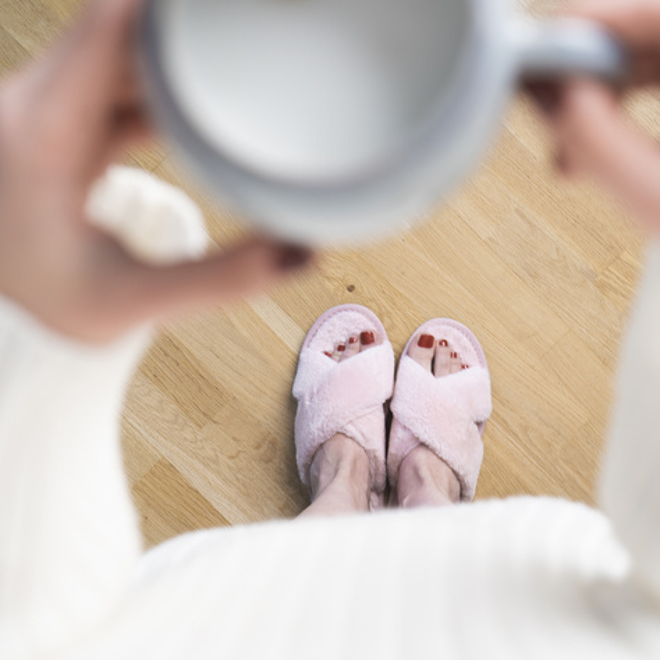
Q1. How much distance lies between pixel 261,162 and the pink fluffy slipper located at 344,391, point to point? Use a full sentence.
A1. Between pixel 261,162 and the pink fluffy slipper located at 344,391, the distance is 56.9 cm.

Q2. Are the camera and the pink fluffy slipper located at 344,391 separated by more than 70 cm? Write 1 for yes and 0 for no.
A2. 1

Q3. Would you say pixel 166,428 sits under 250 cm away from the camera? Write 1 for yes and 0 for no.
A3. 1

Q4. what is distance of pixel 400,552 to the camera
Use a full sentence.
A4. The z-distance from the camera to pixel 400,552 is 78.2 cm.

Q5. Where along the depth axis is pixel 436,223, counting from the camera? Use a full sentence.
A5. Pixel 436,223 is at a depth of 107.6 cm.

